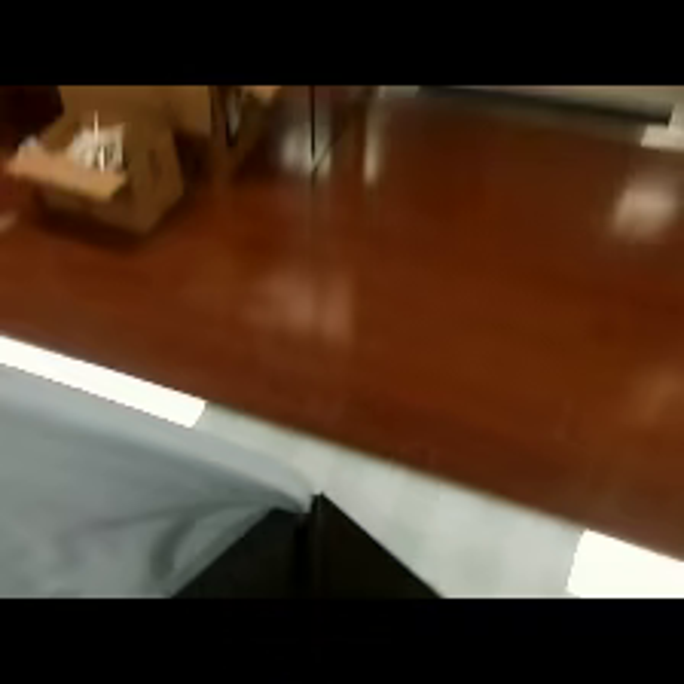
Operator: Distance, the surface at x=71, y=377 to the surface at x=316, y=477? Answer in a sentence.
Robot: The distance is about 0.318 m.
Operator: Guess how far the surface at x=71, y=377 is from the lens. Tell me briefly.
Robot: About 0.819 m from the camera.
Operator: How far off is the surface at x=316, y=477 from whoever took this picture? Answer in a sentence.
Robot: The surface at x=316, y=477 sits about 0.720 m away.
